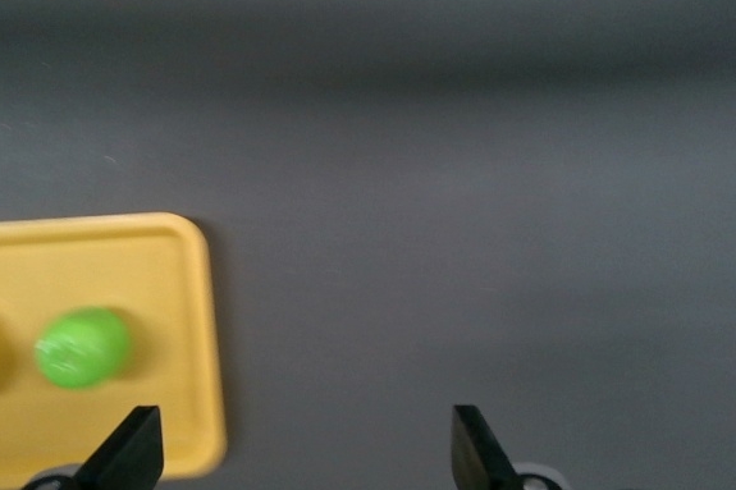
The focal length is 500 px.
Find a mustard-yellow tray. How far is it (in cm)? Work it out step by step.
Position in the image: (12, 275)
Endpoints: (55, 220), (70, 462)
Span in pixels = √((70 − 55)² + (462 − 220)²) = 242 px
Physical span ≈ 25.3 cm
Distance = focal length × physical span ÷ span in pixels = 500 × 25.3 ÷ 242 = 52.3 cm
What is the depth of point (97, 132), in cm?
49.3
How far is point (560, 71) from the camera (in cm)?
52.2
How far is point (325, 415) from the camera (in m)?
0.531
